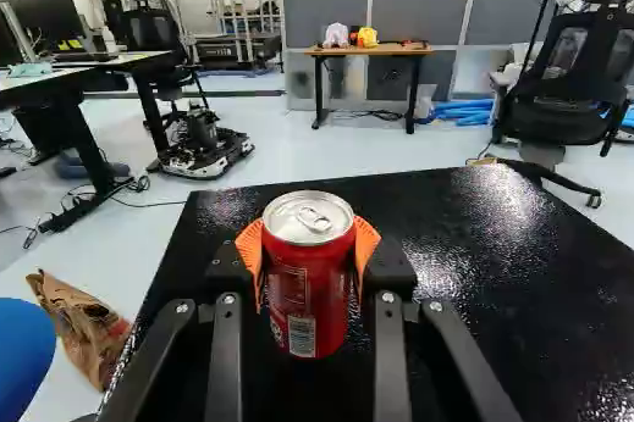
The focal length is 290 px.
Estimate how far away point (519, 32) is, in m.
2.56
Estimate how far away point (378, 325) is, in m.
0.12
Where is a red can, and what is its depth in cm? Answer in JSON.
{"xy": [309, 278], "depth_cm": 16.4}
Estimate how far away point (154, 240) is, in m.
1.53
